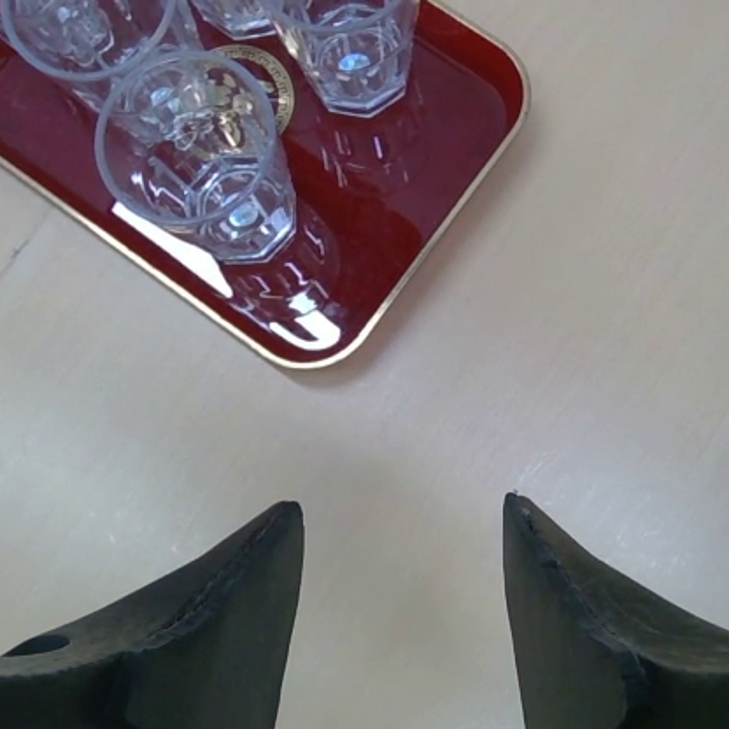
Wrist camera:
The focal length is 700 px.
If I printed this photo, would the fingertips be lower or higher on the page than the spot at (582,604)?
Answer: higher
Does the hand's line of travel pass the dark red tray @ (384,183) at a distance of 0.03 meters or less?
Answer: no
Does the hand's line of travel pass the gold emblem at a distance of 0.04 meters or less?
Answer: no
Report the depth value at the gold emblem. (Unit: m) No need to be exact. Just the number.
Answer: 0.31
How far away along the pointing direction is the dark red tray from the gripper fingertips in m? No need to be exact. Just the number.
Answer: 0.20
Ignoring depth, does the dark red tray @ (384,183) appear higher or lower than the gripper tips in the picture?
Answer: higher
